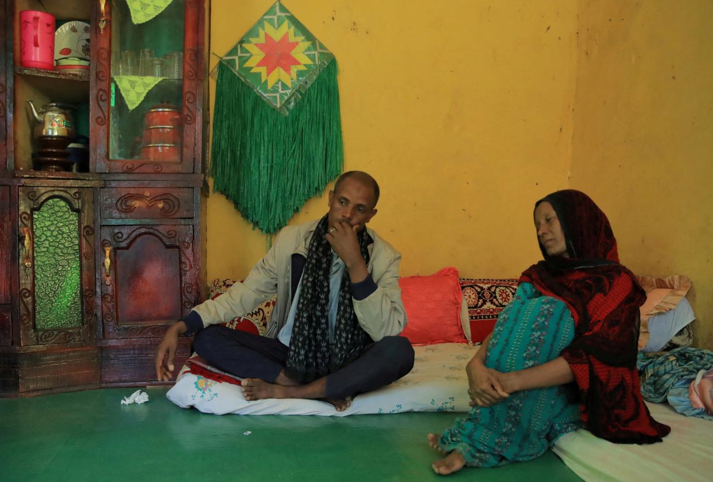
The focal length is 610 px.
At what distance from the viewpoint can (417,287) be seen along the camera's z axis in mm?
3453

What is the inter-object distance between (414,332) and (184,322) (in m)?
1.44

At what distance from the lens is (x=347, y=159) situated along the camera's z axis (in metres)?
3.71

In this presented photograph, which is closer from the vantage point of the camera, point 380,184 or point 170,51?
point 170,51

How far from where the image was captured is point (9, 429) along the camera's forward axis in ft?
7.23

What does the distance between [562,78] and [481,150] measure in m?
0.72

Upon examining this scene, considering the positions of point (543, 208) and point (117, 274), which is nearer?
point (543, 208)

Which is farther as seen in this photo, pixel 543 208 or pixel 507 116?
pixel 507 116

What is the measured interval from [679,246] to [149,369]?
260 cm

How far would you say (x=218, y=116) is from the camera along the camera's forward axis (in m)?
3.52

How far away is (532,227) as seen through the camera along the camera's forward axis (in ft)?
13.0

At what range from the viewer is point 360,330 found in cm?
241

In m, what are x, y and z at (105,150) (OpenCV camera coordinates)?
(-1.19, -0.43, 2.89)

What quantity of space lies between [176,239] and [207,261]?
0.63 m

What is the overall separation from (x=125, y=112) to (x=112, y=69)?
0.21m

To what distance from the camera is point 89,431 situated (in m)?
2.18

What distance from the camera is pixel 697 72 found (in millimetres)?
2863

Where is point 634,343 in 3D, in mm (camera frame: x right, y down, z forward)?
(870, 321, 1913)

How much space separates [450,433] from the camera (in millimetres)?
1936

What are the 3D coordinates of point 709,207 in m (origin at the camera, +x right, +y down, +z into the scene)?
(1.59, -0.15, 2.75)

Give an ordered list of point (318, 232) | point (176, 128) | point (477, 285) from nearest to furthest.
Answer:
point (318, 232) → point (176, 128) → point (477, 285)

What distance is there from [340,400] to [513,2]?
281 cm

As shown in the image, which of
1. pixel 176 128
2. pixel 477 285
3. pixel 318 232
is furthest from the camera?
pixel 477 285
